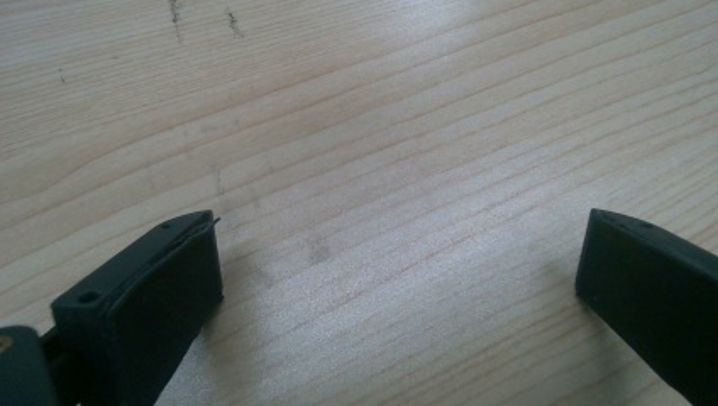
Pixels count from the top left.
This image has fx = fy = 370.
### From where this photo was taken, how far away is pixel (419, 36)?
138 mm

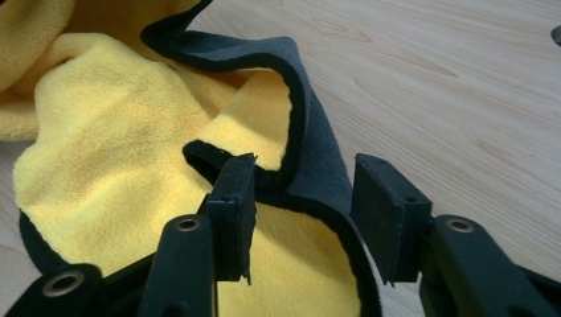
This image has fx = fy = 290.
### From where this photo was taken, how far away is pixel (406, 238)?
68 mm

